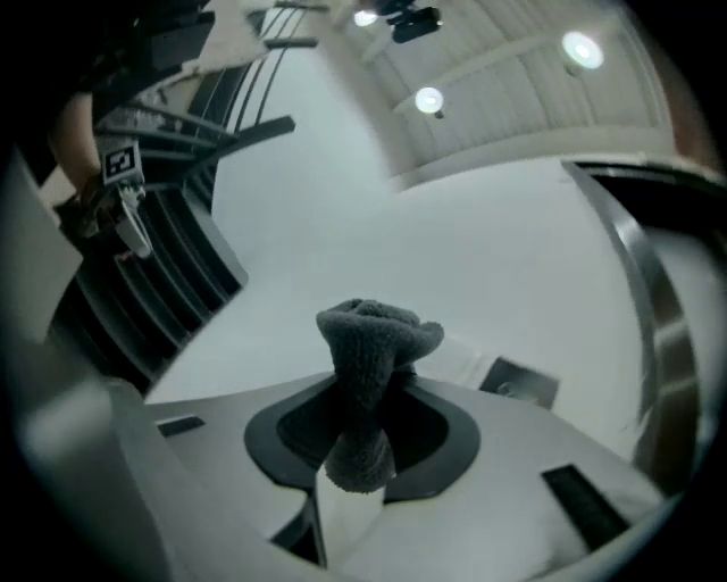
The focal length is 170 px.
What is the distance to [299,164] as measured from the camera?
2.339m

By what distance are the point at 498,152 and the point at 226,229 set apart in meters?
4.819

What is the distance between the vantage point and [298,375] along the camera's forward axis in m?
0.277

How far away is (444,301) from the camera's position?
11.26 inches

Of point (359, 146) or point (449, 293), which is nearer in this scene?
point (449, 293)

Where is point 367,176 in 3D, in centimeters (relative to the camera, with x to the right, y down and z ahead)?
(7.1, -209.4, 299.5)

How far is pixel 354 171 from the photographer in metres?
2.847

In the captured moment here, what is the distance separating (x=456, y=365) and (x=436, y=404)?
0.156 m

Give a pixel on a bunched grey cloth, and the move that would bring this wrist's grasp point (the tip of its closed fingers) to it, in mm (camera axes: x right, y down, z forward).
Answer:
(370, 375), offset (11, -7, -26)

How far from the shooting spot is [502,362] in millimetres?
156

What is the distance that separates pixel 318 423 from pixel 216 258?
5.913 ft

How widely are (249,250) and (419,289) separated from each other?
2675 mm

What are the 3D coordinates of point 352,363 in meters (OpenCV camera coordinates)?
(-0.006, 0.039, 0.081)

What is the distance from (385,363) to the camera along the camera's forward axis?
8.3 centimetres

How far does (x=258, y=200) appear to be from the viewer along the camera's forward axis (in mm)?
2166

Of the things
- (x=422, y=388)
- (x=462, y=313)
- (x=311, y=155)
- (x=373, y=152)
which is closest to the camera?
(x=422, y=388)

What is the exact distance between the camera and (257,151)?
1.965 metres

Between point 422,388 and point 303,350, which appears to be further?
point 303,350
